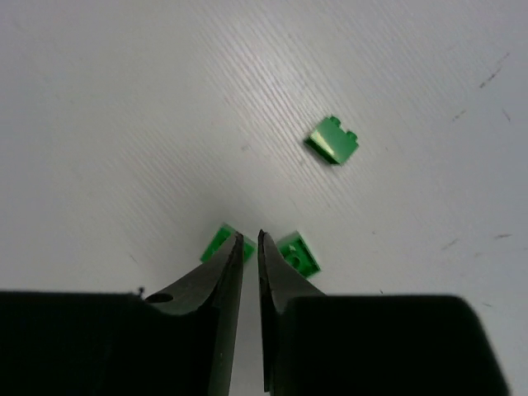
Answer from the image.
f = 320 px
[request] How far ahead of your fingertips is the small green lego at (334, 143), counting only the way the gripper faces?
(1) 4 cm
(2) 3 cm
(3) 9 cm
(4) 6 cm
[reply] 3
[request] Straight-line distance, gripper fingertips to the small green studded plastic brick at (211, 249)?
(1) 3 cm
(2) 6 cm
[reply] 1
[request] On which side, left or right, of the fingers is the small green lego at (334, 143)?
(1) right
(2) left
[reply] 1
